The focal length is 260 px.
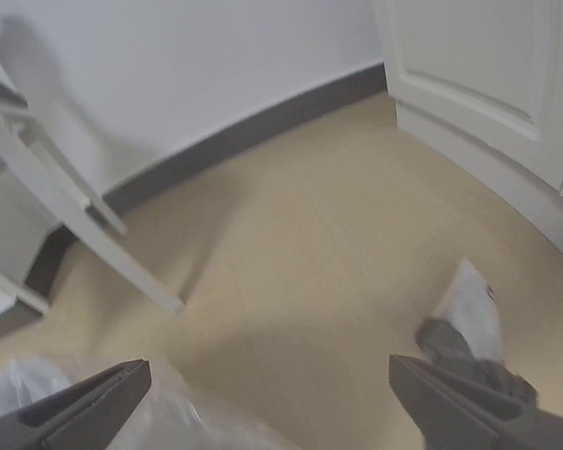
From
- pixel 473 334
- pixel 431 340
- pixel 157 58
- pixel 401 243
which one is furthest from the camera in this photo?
pixel 157 58

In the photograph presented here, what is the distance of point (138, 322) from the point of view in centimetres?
42.4

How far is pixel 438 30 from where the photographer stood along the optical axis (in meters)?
0.297

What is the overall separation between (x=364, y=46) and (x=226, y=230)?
0.627 metres

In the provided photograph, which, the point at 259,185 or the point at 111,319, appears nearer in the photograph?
the point at 111,319

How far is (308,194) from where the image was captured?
0.520 meters

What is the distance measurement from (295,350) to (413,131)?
512 mm

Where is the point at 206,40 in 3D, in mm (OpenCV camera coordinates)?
(-171, -437, 527)

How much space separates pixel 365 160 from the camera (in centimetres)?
53.8

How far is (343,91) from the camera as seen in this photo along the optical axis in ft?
2.292

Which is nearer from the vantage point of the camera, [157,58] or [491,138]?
[491,138]

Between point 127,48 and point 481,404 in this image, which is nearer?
point 481,404

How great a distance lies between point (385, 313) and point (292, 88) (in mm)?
602

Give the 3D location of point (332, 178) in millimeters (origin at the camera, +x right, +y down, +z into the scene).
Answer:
(106, -97, 532)

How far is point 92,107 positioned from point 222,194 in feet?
1.332

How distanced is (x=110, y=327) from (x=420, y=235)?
588 mm

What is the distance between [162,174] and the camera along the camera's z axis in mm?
693

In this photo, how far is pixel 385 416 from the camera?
232mm

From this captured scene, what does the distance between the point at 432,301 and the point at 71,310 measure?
2.481 feet

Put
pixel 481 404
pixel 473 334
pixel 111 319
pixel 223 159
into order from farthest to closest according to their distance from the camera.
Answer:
pixel 223 159, pixel 111 319, pixel 473 334, pixel 481 404

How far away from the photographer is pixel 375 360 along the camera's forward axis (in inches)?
10.96

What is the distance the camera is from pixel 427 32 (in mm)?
321

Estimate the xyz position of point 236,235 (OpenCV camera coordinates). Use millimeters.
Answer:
(-88, 21, 503)
